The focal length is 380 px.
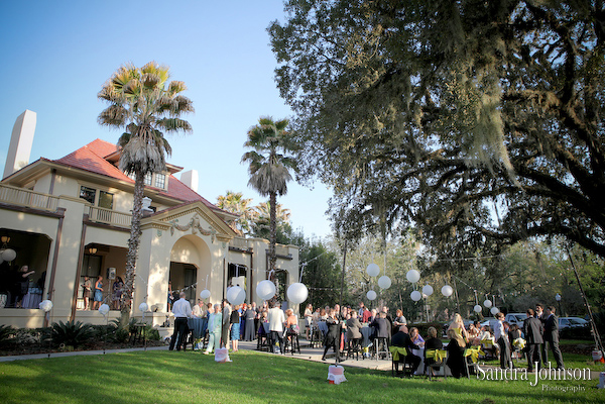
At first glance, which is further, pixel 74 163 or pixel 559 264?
pixel 559 264

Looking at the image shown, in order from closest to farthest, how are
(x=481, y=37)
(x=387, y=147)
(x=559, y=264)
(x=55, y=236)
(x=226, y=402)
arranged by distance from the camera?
1. (x=226, y=402)
2. (x=481, y=37)
3. (x=387, y=147)
4. (x=55, y=236)
5. (x=559, y=264)

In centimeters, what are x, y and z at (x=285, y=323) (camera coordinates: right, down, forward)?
(-60, 435, 1368)

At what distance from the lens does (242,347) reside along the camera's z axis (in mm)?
15086

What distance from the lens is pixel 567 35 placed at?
9.91m

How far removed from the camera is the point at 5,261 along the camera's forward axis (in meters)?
16.6

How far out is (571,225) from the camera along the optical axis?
13.7 metres

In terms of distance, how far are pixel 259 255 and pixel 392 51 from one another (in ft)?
61.1

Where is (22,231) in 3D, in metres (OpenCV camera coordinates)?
(-11.67, 1.24, 15.91)

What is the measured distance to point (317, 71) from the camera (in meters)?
11.0

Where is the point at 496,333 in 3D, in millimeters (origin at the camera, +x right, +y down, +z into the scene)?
(5617, 3808, 11047)

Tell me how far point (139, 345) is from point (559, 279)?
3617 centimetres

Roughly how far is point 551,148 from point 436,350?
6.54 m

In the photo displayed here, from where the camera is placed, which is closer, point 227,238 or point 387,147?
point 387,147

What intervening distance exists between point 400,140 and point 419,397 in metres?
6.23

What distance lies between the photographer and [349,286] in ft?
140

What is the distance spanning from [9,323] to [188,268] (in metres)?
9.76

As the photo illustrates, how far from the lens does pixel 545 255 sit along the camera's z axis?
35375mm

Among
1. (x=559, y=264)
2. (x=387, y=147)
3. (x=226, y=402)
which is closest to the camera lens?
(x=226, y=402)

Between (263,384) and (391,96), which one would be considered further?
(391,96)

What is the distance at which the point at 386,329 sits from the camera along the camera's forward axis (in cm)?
1195

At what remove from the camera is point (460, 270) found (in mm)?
16953

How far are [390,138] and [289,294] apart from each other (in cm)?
565
